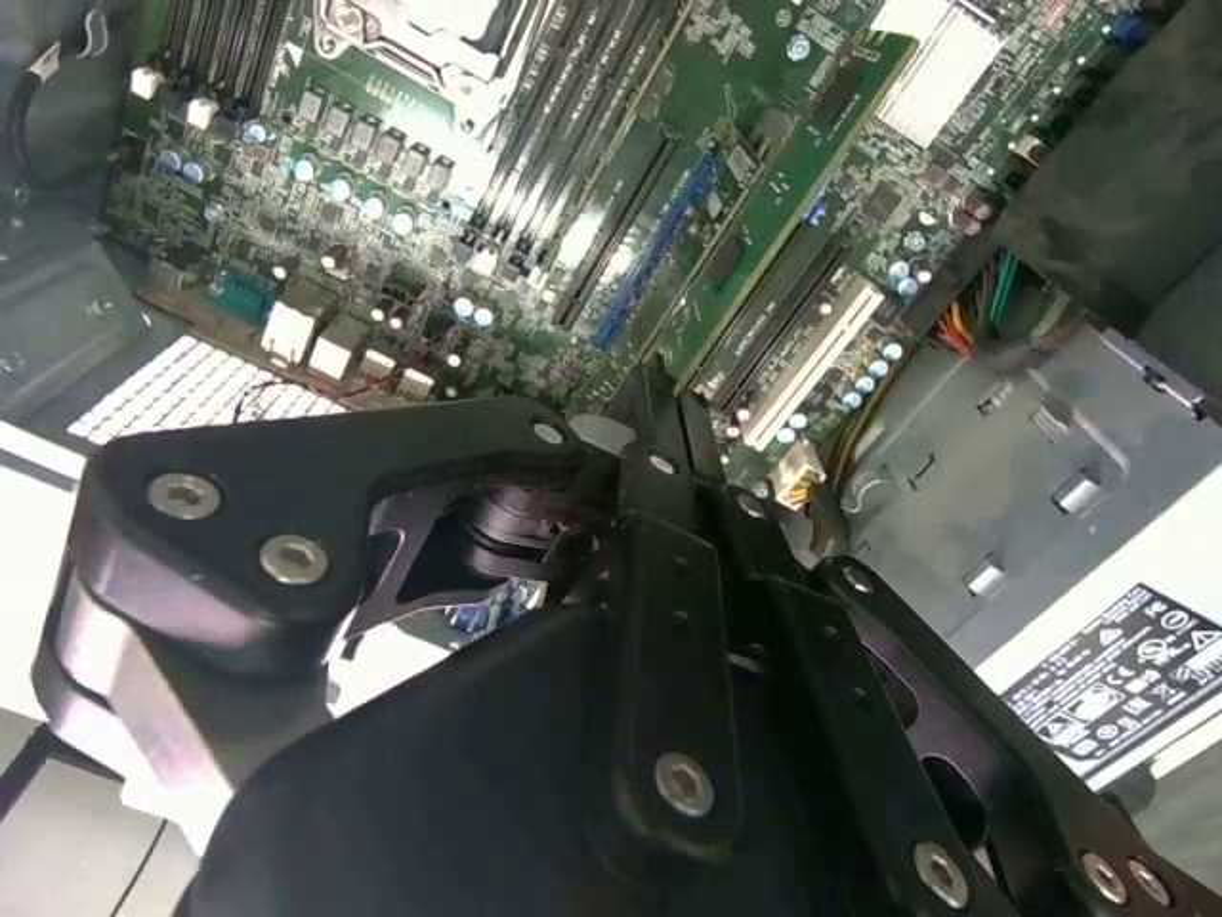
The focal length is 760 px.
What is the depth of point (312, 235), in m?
0.311
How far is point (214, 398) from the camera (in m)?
0.278
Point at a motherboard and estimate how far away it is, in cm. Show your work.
Position in the image: (405, 201)
Edge pixels: (119, 241), (970, 241)
Size in the image = 970 - 119 = 851 px
Actual size: about 35.1 cm
Distance = focal length * actual size / size in the image = 760 * 35.1 / 851 = 31.3 cm
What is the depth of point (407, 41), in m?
0.267
